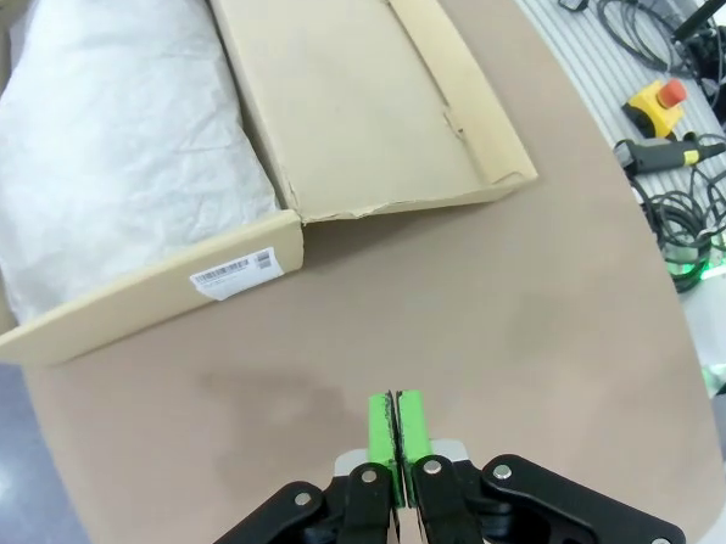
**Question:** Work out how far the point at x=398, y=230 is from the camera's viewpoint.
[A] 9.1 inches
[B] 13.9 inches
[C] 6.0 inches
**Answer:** B

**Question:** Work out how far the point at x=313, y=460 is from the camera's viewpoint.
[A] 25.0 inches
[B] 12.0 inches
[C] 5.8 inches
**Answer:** B

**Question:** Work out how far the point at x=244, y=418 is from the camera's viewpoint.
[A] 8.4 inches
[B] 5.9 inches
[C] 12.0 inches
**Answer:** C

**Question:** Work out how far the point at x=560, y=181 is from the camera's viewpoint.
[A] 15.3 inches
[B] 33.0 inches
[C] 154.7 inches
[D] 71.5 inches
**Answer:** A

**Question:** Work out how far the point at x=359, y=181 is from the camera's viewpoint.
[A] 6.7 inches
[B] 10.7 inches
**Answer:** B

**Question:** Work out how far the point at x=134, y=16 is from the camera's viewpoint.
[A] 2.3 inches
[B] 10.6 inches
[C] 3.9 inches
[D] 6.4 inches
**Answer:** B

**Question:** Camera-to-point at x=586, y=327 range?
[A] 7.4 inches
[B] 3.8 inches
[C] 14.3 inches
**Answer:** C

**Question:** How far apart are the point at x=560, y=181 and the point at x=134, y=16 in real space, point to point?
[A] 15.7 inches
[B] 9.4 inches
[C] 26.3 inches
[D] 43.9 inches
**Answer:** A

